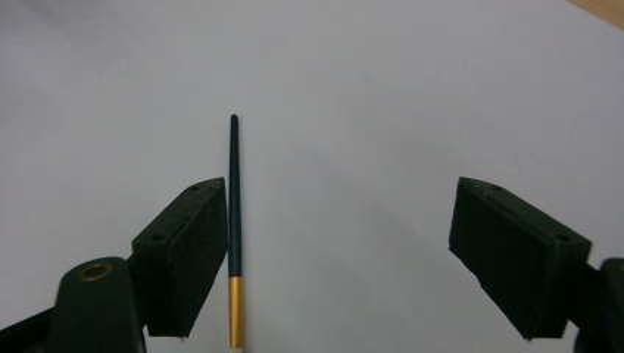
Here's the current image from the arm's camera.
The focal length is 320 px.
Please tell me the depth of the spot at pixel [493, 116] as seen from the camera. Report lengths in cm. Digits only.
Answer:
23.7
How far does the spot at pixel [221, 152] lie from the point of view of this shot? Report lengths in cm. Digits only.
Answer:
21.3
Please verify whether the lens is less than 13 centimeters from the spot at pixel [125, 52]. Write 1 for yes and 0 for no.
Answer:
0
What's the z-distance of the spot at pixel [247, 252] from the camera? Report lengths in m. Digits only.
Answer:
0.187
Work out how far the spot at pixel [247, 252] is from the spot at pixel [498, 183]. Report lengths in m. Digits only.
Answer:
0.170
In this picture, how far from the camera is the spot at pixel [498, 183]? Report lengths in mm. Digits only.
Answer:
214
